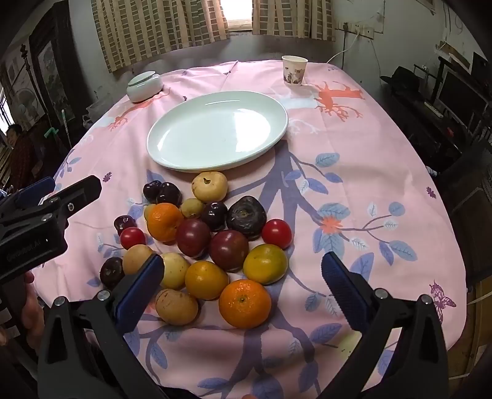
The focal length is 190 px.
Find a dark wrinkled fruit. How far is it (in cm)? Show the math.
Location: (246, 216)
Endpoints: (230, 206), (263, 226)
Size in pixels = √((263 − 230)² + (226 − 206)²) = 39 px
True size ≈ 4.3 cm
Distance = focal length × true size ÷ size in pixels = 190 × 4.3 ÷ 39 = 20.9 cm
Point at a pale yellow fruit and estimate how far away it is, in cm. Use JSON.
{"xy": [176, 308], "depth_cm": 13.7}
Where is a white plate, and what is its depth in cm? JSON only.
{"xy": [221, 130], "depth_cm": 33.0}
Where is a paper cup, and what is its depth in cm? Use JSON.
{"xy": [294, 65], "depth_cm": 39.1}
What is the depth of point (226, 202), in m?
0.243
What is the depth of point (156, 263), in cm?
9.3
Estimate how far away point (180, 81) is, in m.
0.571
